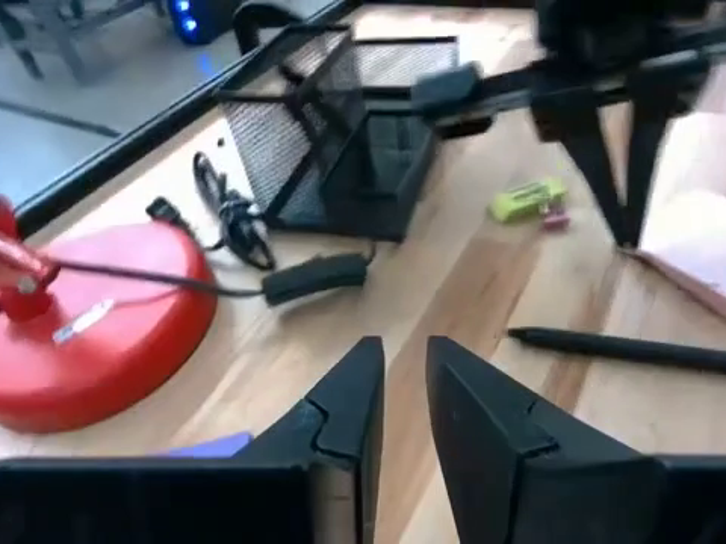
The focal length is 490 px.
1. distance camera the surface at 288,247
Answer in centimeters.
32.9 centimeters.
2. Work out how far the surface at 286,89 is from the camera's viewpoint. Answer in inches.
10.7 inches.
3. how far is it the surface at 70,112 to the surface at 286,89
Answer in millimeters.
3075 millimeters.
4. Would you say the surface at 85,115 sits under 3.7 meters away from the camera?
Yes.
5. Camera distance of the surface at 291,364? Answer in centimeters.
26.1 centimeters.
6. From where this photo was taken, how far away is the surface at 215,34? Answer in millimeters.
3309 millimeters.
